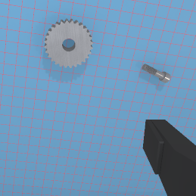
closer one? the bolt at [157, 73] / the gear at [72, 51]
the gear
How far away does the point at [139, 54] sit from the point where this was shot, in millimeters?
272 millimeters
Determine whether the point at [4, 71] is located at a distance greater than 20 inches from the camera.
no
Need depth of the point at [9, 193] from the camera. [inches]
13.4 inches
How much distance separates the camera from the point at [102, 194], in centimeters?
36.6 centimeters
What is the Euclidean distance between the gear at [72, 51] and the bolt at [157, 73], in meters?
0.107 meters
